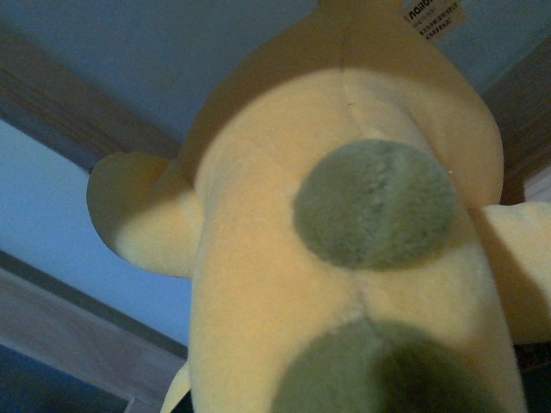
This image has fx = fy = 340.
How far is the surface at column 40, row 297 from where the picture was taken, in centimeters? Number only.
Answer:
40.8
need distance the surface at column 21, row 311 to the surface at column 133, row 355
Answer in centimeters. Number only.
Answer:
13.7
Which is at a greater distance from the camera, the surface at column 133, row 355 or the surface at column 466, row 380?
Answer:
surface at column 133, row 355
